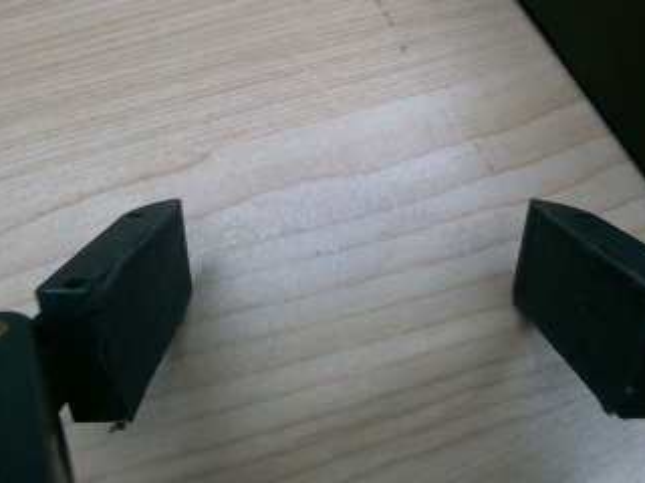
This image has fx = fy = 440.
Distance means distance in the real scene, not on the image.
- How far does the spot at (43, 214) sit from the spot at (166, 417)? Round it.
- 6 centimeters
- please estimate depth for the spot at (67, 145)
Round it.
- 12 centimeters
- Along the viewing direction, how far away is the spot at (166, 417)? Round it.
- 9 centimeters
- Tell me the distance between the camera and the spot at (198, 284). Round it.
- 10 centimeters
